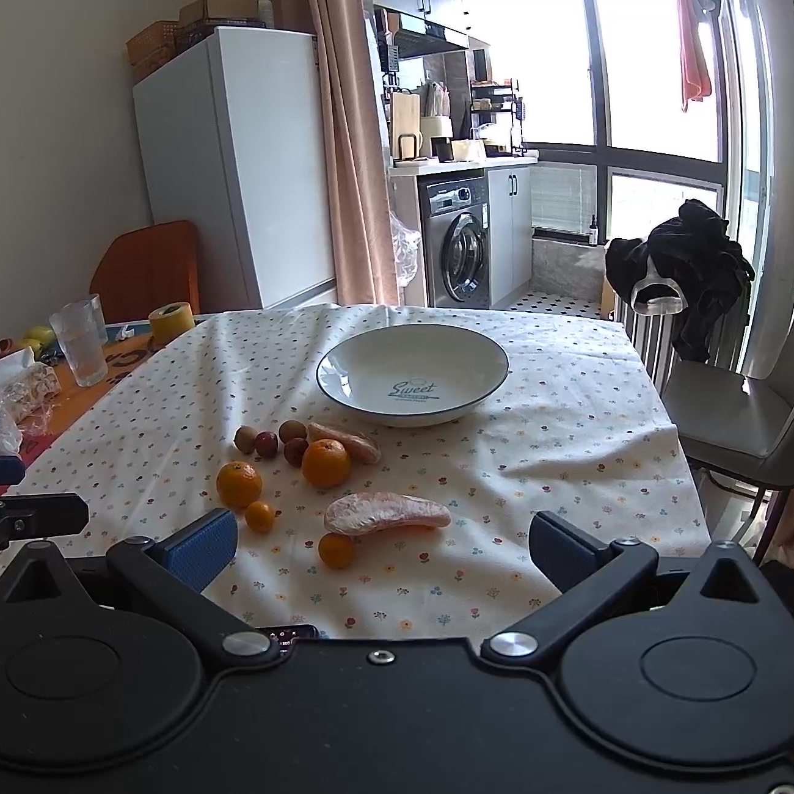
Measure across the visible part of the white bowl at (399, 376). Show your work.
Physical size ≈ 20.3 cm
Edges: (317, 375), (506, 375)
Size in pixels = 506 - 317 = 189 px
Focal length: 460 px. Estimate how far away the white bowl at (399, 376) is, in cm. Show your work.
Distance from the camera = focal length * physical size / size in pixels = 460 * 20.3 / 189 = 49.4 cm
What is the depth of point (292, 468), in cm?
41.8
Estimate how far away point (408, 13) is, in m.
1.515
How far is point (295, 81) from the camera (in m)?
1.120
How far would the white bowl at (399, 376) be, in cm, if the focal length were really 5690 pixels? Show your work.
Distance from the camera = focal length * physical size / size in pixels = 5690 * 20.3 / 189 = 611.1 cm
